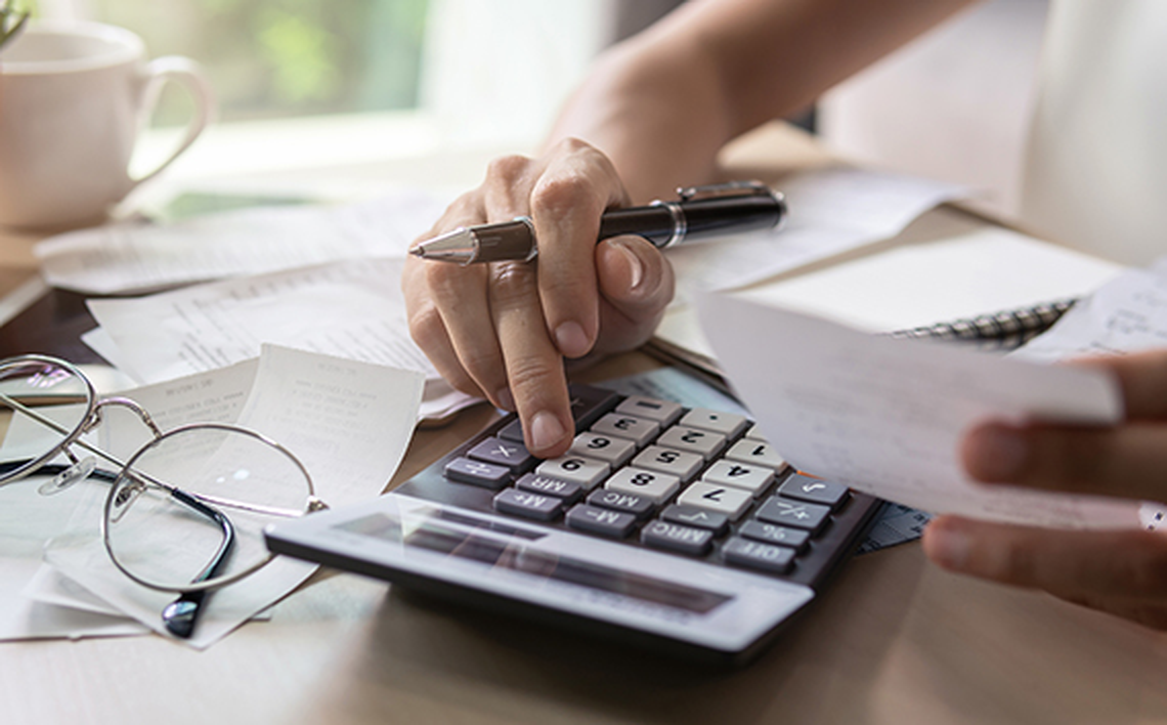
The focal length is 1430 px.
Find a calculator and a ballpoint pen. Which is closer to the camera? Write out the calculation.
Calculator: pixel (611, 527), depth: about 37.4 cm
Ballpoint pen: pixel (615, 224), depth: about 46.9 cm
Comparison: 37.4 < 46.9
Answer: calculator
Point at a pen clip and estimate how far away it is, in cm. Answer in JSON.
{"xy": [725, 191], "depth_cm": 55.2}
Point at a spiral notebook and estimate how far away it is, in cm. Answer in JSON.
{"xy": [959, 332], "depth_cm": 48.9}
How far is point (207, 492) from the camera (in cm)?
41.2
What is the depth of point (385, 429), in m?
0.429
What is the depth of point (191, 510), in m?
0.408
